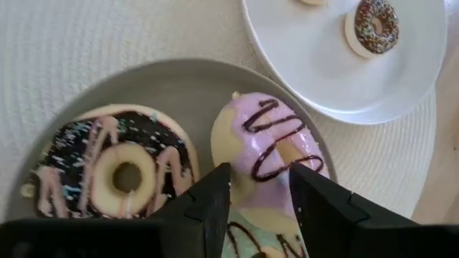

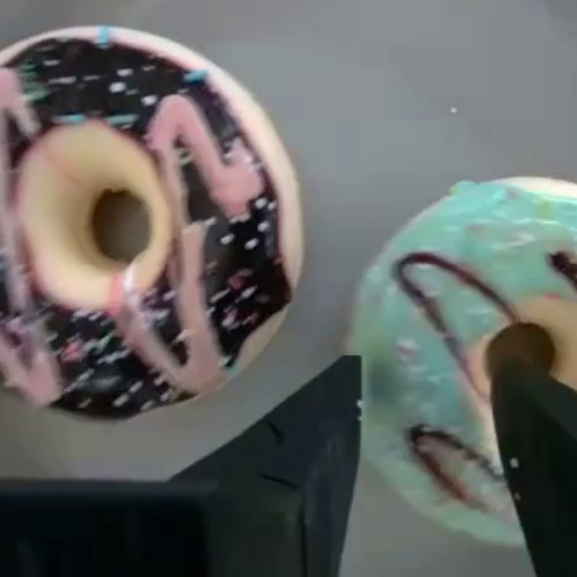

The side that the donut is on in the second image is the left.
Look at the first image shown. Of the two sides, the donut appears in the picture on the right.
